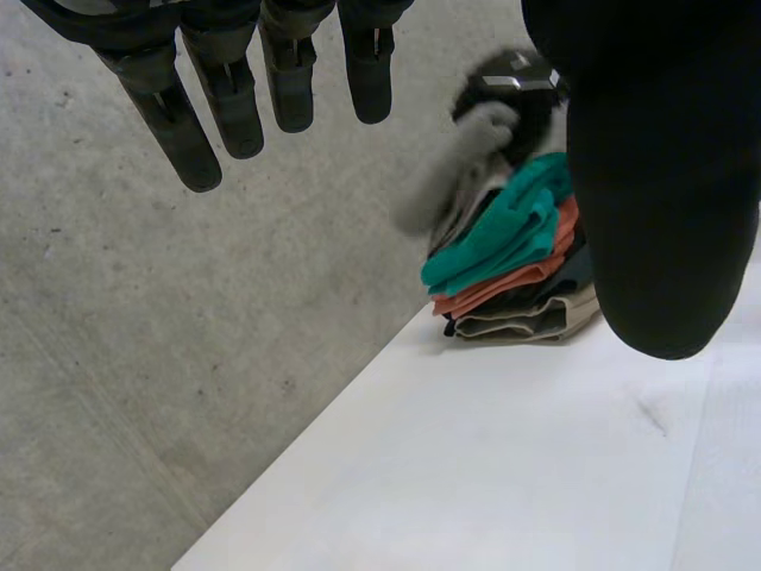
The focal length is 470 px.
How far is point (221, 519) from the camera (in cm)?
62.7
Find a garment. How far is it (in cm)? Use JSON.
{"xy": [561, 314], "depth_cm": 54.7}
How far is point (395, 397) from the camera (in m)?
0.667
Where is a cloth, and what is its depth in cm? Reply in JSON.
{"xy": [514, 234], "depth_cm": 52.0}
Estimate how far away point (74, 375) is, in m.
0.556
